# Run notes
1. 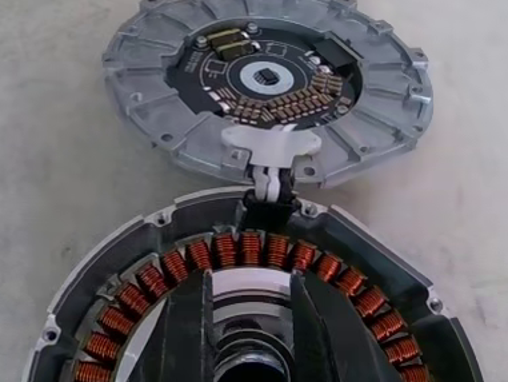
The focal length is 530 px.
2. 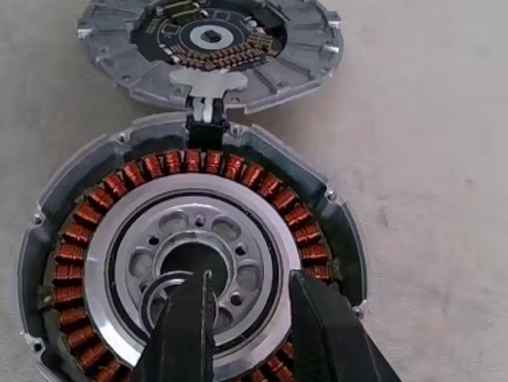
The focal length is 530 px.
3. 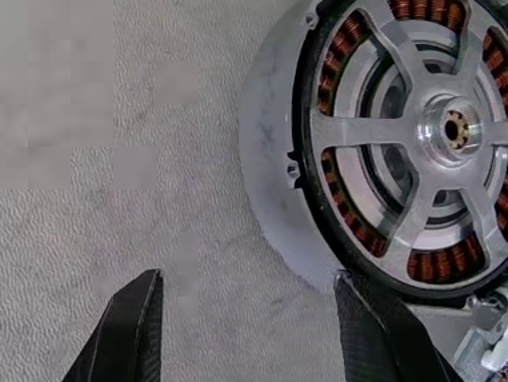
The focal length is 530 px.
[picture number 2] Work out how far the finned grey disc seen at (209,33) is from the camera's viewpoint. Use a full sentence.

The finned grey disc seen at (209,33) sits 18.7 centimeters from the camera.

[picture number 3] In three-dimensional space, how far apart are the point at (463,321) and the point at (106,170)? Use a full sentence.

As the crow flies, the point at (463,321) to the point at (106,170) is 12.0 centimeters.

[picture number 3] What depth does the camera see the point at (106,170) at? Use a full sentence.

The point at (106,170) appears at a camera distance of 12.9 centimeters.

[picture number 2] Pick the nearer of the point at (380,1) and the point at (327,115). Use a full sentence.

Between the point at (327,115) and the point at (380,1), the nearer to the camera turns out to be the point at (327,115).

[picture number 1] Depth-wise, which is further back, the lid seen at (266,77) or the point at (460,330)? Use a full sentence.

Of the lid seen at (266,77) and the point at (460,330), the one sitting further away is the lid seen at (266,77).

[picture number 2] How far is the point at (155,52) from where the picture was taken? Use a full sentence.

The point at (155,52) sits 17.6 centimeters from the camera.

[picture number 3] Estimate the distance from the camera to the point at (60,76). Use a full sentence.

The depth of the point at (60,76) is 12.5 centimeters.

